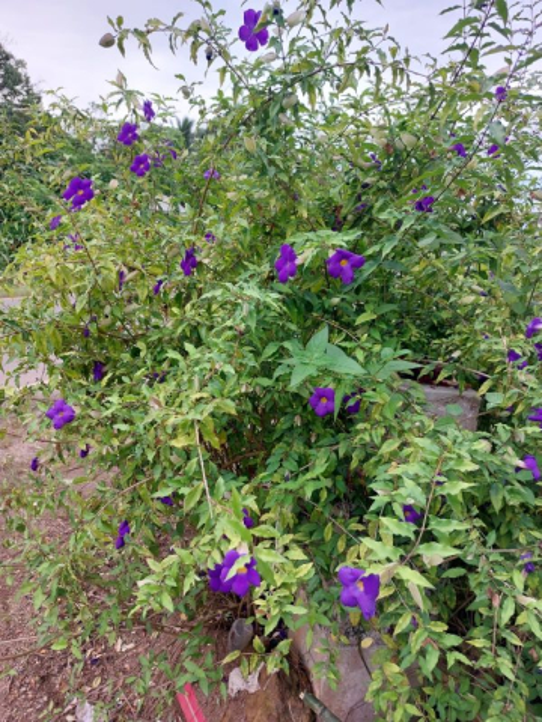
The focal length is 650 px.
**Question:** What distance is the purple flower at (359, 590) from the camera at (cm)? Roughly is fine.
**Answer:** 63

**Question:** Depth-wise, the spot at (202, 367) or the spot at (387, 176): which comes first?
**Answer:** spot at (202, 367)

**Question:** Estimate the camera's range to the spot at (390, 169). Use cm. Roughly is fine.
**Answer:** 90

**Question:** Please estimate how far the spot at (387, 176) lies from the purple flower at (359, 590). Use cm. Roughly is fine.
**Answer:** 56

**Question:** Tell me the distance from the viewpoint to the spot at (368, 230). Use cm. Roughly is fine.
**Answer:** 93

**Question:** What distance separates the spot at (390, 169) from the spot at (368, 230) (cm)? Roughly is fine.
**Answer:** 9

